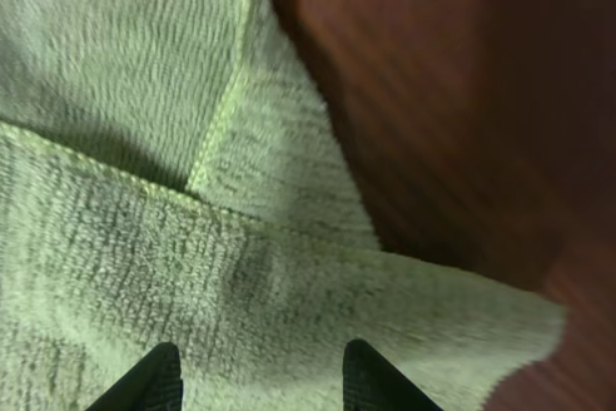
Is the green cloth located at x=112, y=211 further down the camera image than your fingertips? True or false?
False.
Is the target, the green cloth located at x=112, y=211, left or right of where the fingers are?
Left.
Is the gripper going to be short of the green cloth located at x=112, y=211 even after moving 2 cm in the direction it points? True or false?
true
